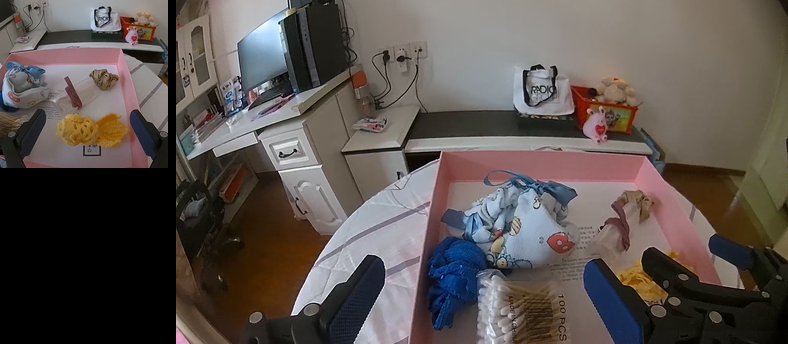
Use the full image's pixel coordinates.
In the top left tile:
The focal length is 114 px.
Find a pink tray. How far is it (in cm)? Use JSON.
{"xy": [127, 79], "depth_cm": 20.4}
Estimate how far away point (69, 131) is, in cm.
12.4
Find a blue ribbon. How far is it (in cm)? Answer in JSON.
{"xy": [37, 71], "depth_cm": 18.6}
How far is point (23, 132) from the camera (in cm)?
6.8
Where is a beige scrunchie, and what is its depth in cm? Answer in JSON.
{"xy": [104, 79], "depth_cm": 21.2}
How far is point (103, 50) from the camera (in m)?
0.257
